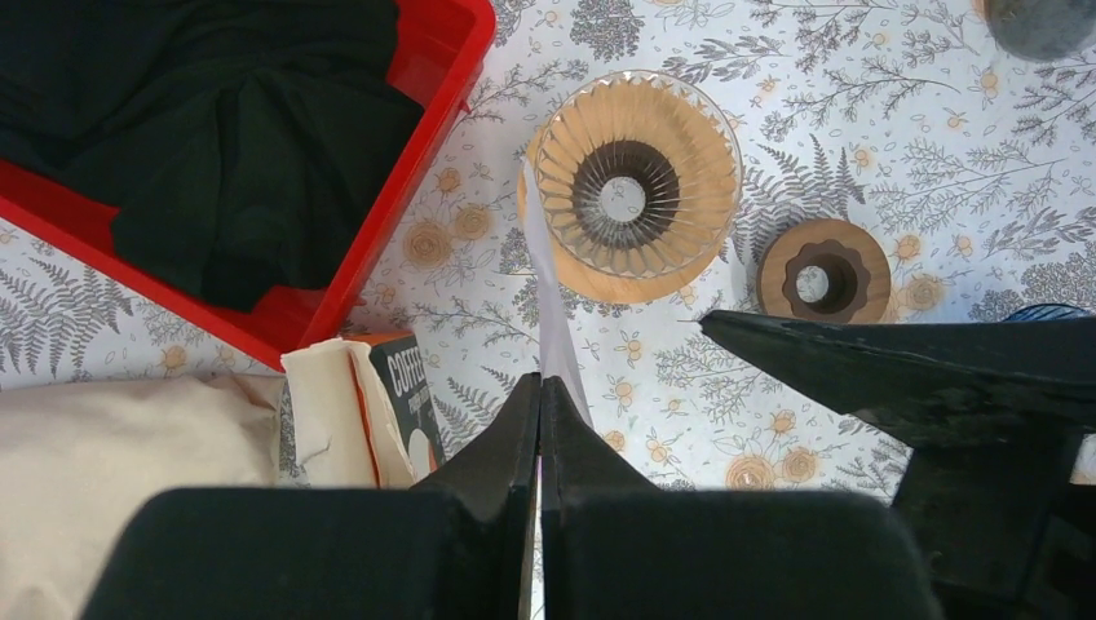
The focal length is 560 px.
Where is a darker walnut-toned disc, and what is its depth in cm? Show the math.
Location: (827, 244)
Edge pixels: (760, 267), (889, 273)
Size in the image = √((889 − 760)² + (273 − 267)²) = 129 px
Real size ≈ 9.8 cm
Distance = focal length × real size / size in the image = 560 × 9.8 / 129 = 42.5 cm
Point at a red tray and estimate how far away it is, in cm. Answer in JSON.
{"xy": [446, 26], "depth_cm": 41.1}
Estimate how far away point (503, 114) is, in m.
0.448
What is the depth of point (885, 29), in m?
0.440
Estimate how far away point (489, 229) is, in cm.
45.1
